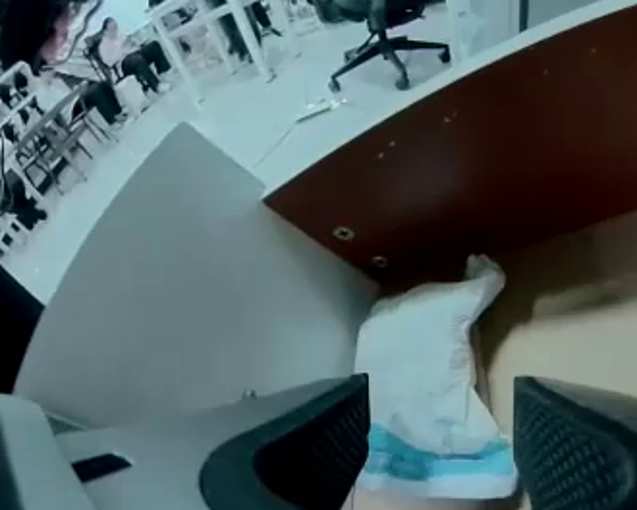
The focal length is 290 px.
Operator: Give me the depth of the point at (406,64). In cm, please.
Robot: Estimated at 136.1cm.
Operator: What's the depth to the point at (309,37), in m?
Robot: The camera is 2.237m from the point at (309,37).
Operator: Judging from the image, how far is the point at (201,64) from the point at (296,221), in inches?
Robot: It's about 129.7in.
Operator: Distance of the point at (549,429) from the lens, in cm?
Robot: It's roughly 5.6cm from the lens.
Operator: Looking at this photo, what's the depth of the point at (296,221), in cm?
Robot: About 20.7cm.
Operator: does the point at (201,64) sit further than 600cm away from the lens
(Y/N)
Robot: N
